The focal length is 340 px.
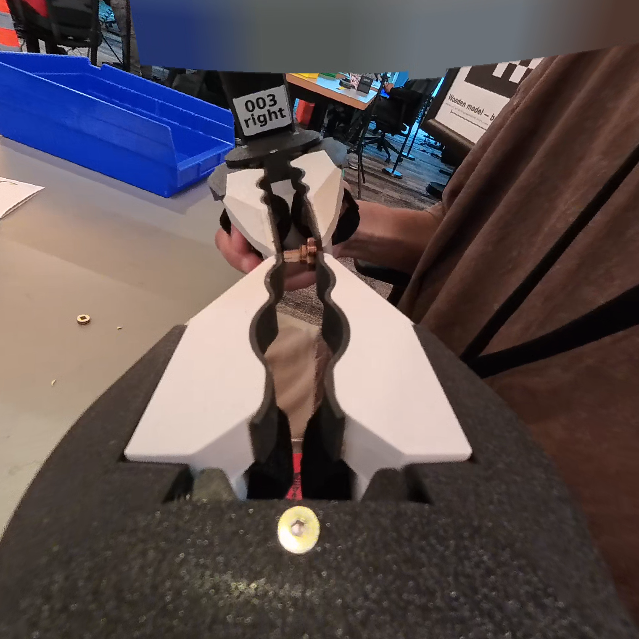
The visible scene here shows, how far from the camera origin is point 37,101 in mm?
405

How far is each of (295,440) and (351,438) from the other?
0.665ft

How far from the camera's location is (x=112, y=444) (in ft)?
0.21

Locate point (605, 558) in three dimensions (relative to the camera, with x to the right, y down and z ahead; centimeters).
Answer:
(11.0, 9.2, 14.4)

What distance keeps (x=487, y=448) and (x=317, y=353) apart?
27.7 centimetres

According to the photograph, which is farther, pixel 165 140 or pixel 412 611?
pixel 165 140

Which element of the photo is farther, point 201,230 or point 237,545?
point 201,230

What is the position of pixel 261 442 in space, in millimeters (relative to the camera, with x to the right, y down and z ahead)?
(-13, 26, 73)

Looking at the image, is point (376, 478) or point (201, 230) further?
point (201, 230)

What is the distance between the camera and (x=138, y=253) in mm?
362

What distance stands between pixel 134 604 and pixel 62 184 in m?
0.53

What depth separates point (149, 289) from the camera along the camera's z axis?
0.33m

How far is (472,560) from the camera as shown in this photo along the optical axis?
1.99 inches

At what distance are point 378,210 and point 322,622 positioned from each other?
13.90 inches

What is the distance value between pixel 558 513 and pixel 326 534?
39 mm

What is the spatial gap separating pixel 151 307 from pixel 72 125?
32.0cm

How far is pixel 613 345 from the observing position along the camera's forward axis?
16.0cm

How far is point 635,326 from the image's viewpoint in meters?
0.15

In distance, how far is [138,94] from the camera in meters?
0.56

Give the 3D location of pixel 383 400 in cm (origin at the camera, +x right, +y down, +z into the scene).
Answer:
(1.4, 1.7, 7.7)

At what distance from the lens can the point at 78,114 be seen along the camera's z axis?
407 millimetres
